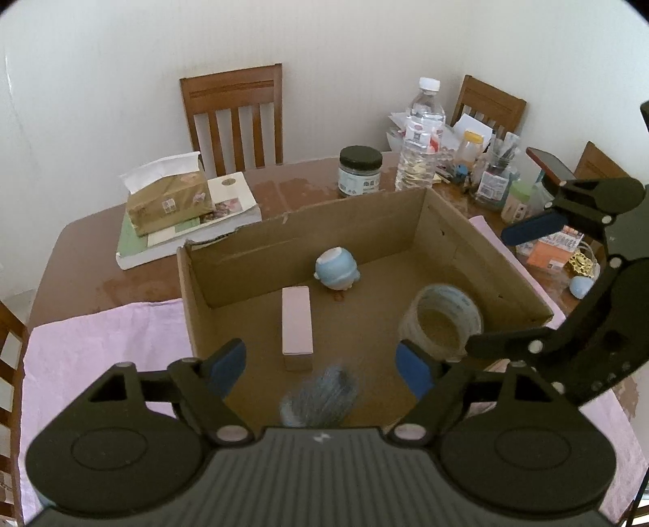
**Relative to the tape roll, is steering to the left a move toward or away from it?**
away from

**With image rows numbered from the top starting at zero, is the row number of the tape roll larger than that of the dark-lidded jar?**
yes

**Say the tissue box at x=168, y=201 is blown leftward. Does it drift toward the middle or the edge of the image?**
the edge

